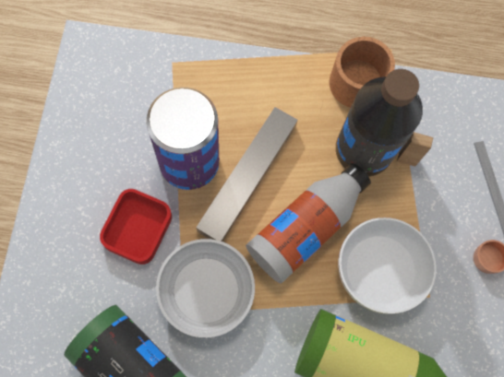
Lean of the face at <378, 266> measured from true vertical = 90 deg
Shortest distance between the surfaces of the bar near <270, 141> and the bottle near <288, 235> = 2.5 cm
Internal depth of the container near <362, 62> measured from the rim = 4.3 cm
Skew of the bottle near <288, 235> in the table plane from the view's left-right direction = 43 deg
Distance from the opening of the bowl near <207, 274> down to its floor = 2.1 cm
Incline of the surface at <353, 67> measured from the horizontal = 0 deg
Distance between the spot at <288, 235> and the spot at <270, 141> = 11.6 cm
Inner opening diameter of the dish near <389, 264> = 9.2 cm
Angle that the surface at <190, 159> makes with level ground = 90 deg
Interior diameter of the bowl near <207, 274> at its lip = 9.2 cm
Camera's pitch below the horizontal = 73 deg
